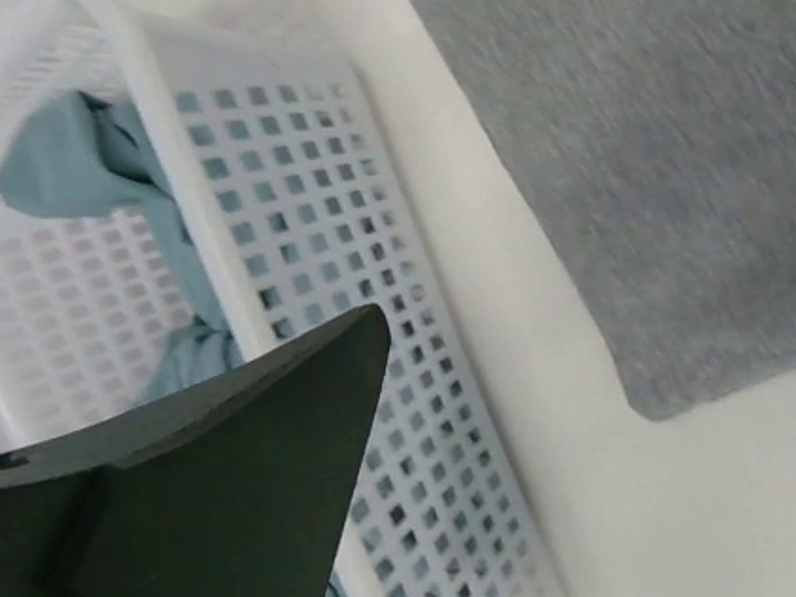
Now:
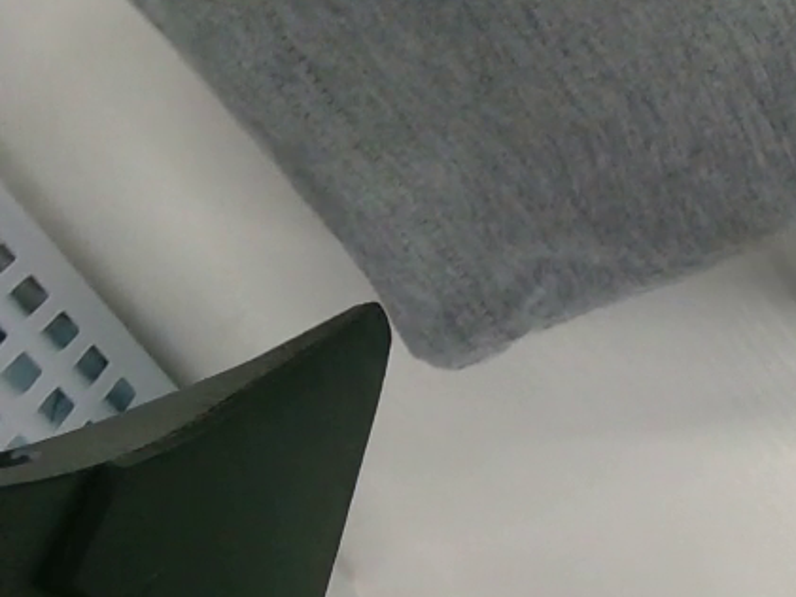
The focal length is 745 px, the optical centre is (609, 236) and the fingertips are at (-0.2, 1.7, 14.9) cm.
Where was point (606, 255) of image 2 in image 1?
[745, 345]
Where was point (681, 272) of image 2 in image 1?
[789, 360]
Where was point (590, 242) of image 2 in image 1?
[736, 336]
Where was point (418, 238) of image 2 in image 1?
[642, 330]
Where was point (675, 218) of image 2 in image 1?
[781, 320]
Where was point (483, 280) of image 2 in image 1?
[676, 361]
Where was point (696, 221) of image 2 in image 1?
[793, 323]
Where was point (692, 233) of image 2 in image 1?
[791, 330]
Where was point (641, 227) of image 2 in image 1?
[763, 326]
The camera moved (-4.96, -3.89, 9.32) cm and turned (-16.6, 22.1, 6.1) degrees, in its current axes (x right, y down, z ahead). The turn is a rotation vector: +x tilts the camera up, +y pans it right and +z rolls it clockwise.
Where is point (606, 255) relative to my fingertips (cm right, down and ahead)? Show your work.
Same point in image 1: (745, 345)
Lens distortion: small
Corrected for the turn = (745, 345) rotated by (16.6, -22.1, -6.1) degrees = (452, 126)
Shift in x = 452 - 606 = -154 px
Pixels from centre = 452 - 609 = -157 px
Depth = (focal length * move right - pixels from centre * move ahead) / shift = (745 * (-4.96) - (-157) * 9.32) / (-154) = (-3695.2 - (-1463.24)) / (-154) = -2231.96 / (-154) = 14.5 cm
Right of the camera = (x - centre x) * depth / focal length = (606 - 609) * 14.5 / 745 = -0.1 cm
Down from the camera = (y - centre y) * depth / focal length = (255 - 236) * 14.5 / 745 = 0.4 cm
Offset = (right, down, depth) - fingertips = (-0.1, 0.4, 14.5) - (-0.2, 1.7, 14.9) = (0.1, -1.3, -0.4) cm
Is that point where the fingertips would close? maybe
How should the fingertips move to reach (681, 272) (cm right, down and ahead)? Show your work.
Same point in image 1: (789, 360)
Lens distortion: small
Corrected for the turn = (789, 360) rotated by (16.6, -22.1, -6.1) degrees = (496, 136)
Shift in x = 496 - 681 = -185 px
Pixels from centre = 496 - 609 = -113 px
Depth = (focal length * move right - pixels from centre * move ahead) / shift = (745 * (-4.96) - (-113) * 9.32) / (-185) = (-3695.2 - (-1053.16)) / (-185) = -2642.04 / (-185) = 14.3 cm
Right of the camera = (x - centre x) * depth / focal length = (681 - 609) * 14.3 / 745 = 1.4 cm
Down from the camera = (y - centre y) * depth / focal length = (272 - 236) * 14.3 / 745 = 0.7 cm
Offset = (right, down, depth) - fingertips = (1.4, 0.7, 14.3) - (-0.2, 1.7, 14.9) = (1.6, -1.0, -0.6) cm
Is that point where the fingertips would close? maybe
